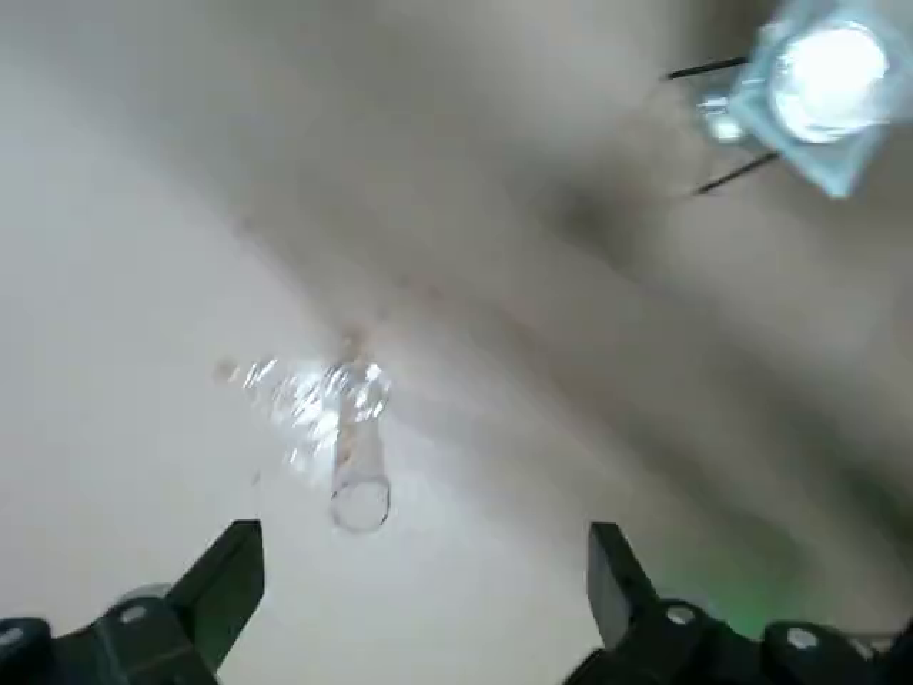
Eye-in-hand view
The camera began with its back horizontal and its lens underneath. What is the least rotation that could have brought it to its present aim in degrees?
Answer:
15
